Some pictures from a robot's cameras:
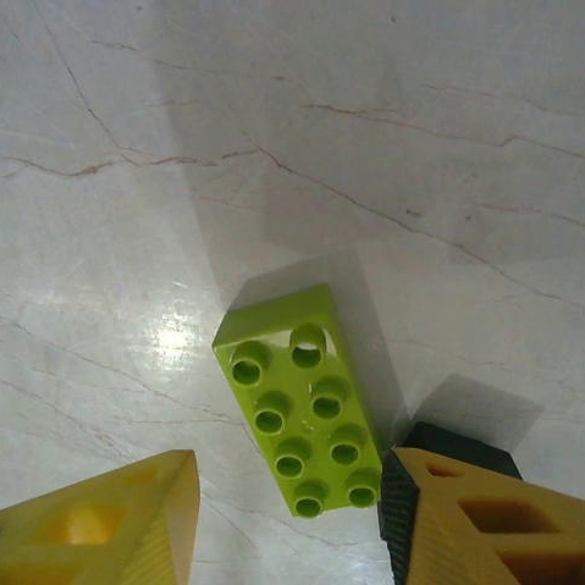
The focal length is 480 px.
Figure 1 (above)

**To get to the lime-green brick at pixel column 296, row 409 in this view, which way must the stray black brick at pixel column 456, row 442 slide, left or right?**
Left

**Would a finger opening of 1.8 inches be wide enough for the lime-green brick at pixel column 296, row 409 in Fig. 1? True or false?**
True

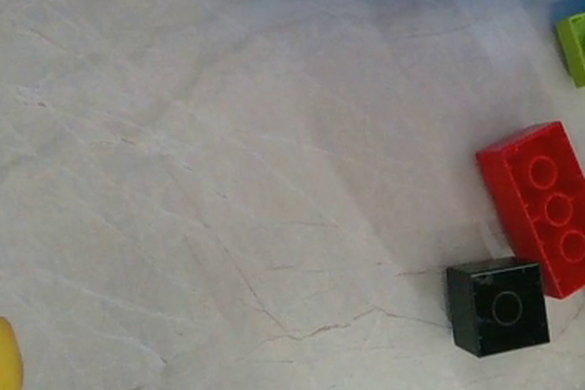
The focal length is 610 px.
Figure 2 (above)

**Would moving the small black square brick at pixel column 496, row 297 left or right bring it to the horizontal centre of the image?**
Left

